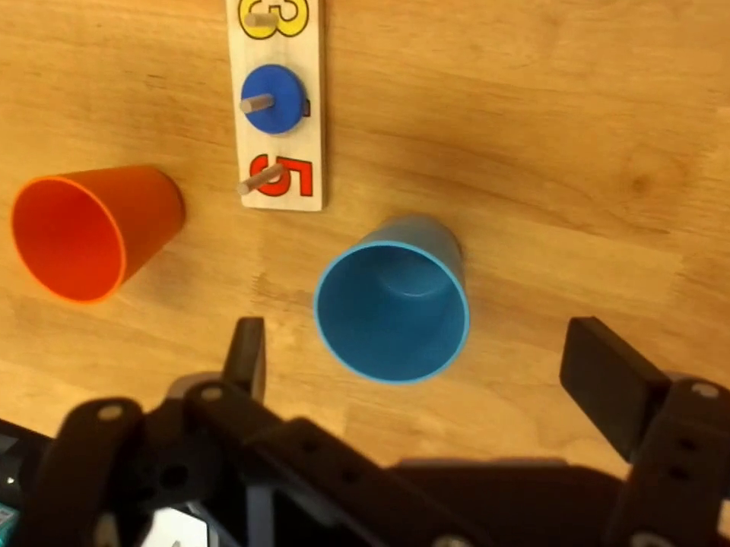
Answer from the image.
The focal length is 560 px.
Find the wooden peg strip. Give the pixel, then the depth in m. Don't guess: give 'n/a' if it isn't shown.
Answer: (279, 144), 0.33 metres
What's the camera depth reading for the spot at (357, 278)? No need to be exact.
Answer: Roughly 0.33 metres.
Give me the depth of the spot at (666, 103). No need to be exact.
Answer: The spot at (666, 103) sits about 0.29 metres away.
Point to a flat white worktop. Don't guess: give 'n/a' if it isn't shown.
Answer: n/a
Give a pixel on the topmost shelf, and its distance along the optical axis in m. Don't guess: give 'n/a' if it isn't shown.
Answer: n/a
Give the pixel coordinates of a blue cup. Don't guess: give 'n/a' if it isn't shown.
Answer: (389, 318)
When you look at this picture and think about how far things are from the camera, which would you say is nearer, the spot at (529, 165) or the orange-red cup? Don't guess: give 'n/a' if it isn't shown.
Answer: The spot at (529, 165), by the look of it.
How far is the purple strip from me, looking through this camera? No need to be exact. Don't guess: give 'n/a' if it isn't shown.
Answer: n/a
